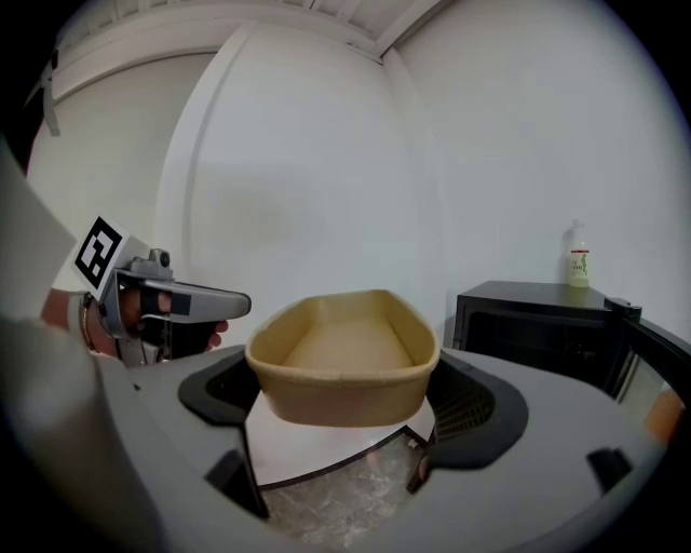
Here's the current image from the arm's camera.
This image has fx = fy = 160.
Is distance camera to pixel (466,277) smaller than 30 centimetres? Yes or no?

no

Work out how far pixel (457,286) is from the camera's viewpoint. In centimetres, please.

The camera is 62.7 centimetres from pixel (457,286).

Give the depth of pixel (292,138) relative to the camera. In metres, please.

0.470 metres or so.

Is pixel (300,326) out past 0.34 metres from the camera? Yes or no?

no

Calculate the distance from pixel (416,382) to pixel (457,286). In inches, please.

Best guess: 28.4 inches.

